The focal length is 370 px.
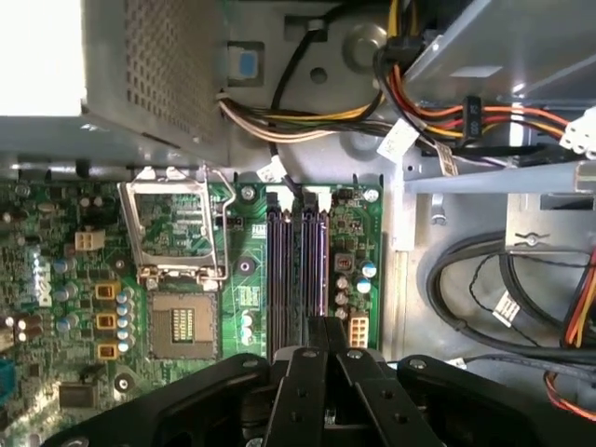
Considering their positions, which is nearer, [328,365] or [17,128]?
[17,128]

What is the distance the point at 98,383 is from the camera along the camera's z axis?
226 mm

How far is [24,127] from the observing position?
86 millimetres

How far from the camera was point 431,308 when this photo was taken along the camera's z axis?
0.781 ft

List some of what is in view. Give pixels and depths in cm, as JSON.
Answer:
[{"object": "empty CPU socket", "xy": [182, 321], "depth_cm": 22.2}]

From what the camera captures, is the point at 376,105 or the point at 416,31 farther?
the point at 376,105

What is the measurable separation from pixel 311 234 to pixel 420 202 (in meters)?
0.075

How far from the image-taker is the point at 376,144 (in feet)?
0.734

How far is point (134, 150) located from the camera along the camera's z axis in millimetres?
131

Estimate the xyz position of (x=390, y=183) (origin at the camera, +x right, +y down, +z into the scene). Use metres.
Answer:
(0.056, -0.027, 0.225)

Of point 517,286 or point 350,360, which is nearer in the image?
point 350,360

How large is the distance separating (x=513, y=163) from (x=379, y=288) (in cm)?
10.4

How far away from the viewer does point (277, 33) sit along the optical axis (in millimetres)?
217

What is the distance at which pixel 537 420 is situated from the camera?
3.13 inches

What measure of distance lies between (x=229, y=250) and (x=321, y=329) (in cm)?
9.0

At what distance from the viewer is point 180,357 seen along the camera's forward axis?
8.75 inches

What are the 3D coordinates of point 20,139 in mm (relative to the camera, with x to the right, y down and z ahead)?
(-82, -26, 107)

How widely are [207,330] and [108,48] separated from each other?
6.82 inches
